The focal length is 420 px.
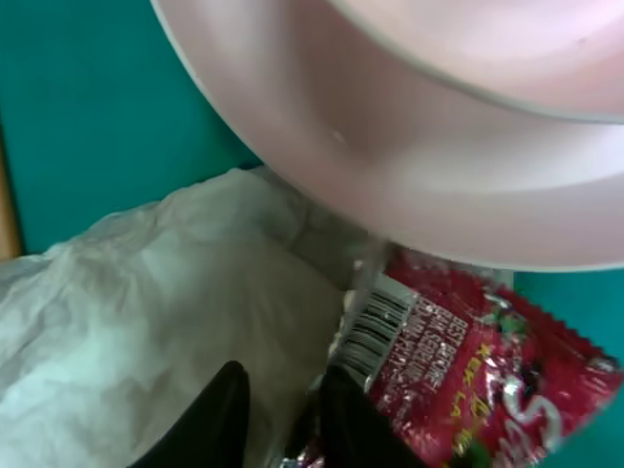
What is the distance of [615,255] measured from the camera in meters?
0.099

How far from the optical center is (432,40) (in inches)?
4.21

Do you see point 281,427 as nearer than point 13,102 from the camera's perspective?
Yes

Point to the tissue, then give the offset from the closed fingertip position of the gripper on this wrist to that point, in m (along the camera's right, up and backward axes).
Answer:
(129, 325), offset (-0.037, 0.012, -0.003)

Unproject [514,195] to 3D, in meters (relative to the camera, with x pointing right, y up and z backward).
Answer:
(0.050, 0.009, -0.107)

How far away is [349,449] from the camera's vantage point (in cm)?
6.4

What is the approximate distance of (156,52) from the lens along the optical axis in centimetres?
11.4

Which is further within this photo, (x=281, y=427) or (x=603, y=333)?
(x=603, y=333)

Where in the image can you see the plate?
(454, 143)

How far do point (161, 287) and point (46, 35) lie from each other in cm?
8.0

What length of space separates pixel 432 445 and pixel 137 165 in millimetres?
102

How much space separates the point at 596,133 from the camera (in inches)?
4.11

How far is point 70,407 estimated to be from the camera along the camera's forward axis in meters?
0.097

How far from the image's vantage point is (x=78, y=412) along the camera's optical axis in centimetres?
9.8

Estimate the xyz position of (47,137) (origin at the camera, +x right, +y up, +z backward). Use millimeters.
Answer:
(-77, 28, -118)

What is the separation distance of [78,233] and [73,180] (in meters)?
0.016

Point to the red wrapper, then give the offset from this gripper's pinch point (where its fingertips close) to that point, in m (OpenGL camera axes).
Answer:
[467,364], offset (0.037, 0.009, 0.011)

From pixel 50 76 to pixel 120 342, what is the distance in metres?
0.079

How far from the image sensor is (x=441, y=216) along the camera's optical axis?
0.103m
